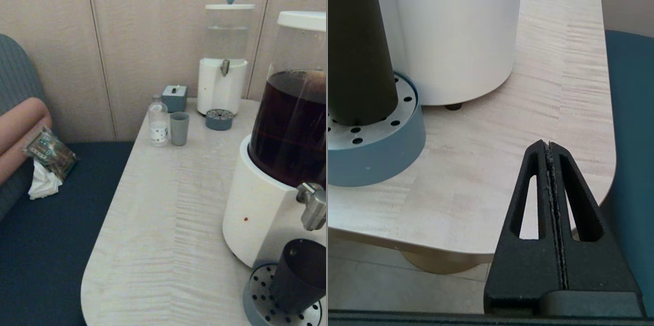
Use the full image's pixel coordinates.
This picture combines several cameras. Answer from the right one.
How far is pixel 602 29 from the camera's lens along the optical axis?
0.531 meters

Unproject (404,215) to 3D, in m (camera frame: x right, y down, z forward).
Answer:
(-0.076, 0.046, 0.267)

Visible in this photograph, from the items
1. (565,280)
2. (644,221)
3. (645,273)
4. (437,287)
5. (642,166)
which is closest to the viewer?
(565,280)

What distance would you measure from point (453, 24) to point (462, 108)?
0.342 feet

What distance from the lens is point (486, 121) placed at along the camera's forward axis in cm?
35.1

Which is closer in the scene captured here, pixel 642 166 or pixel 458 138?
pixel 458 138

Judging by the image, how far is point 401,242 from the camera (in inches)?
9.90

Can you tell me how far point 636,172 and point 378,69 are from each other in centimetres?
64.0

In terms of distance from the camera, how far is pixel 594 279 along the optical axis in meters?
0.066

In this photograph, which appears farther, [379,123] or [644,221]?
[644,221]

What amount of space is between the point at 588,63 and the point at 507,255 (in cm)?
44.4

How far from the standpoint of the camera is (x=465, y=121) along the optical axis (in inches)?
13.77

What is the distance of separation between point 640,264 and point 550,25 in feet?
1.603

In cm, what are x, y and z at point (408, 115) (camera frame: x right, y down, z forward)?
(-7.5, -4.4, 27.9)

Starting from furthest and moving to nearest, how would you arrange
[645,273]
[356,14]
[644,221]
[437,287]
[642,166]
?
[437,287] > [642,166] > [644,221] > [645,273] > [356,14]

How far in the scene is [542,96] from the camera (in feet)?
1.277

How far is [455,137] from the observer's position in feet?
1.086

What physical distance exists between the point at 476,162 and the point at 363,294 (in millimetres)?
908

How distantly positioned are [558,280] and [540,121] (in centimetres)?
30.3

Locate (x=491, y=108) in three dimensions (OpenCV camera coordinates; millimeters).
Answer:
(2, -68, 368)

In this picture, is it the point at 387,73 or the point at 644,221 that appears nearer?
the point at 387,73

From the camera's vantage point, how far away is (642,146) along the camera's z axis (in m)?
0.746

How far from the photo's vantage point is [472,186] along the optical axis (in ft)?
0.950
